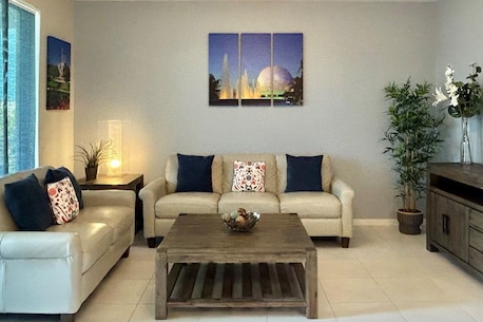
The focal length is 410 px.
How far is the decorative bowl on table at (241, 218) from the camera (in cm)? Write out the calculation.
Edges: (221, 218), (260, 218)
Actual span ≈ 30.0 cm
Span in pixels = 260 − 221 = 39 px
Depth = focal length × actual span ÷ span in pixels = 410 × 30.0 ÷ 39 = 315.4 cm
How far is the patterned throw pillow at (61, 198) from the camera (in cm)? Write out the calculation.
Edges: (56, 181), (69, 221)
Actual span ≈ 35.0 cm
Span in pixels = √((69 − 56)² + (221 − 181)²) = 42 px
Depth = focal length × actual span ÷ span in pixels = 410 × 35.0 ÷ 42 = 341.7 cm
